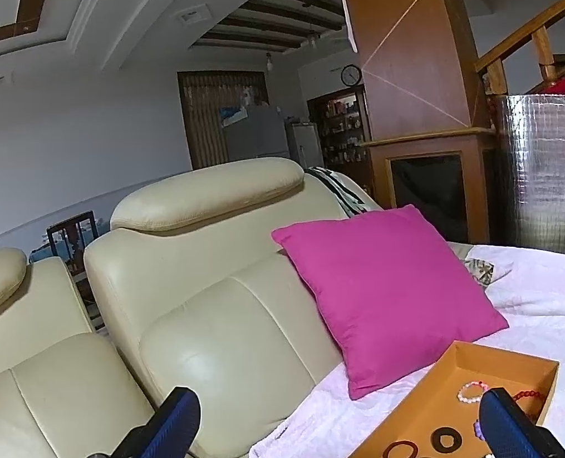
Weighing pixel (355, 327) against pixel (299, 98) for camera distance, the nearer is pixel (355, 327).
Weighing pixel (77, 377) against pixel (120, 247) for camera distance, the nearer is pixel (77, 377).
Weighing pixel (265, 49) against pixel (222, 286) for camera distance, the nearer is pixel (222, 286).
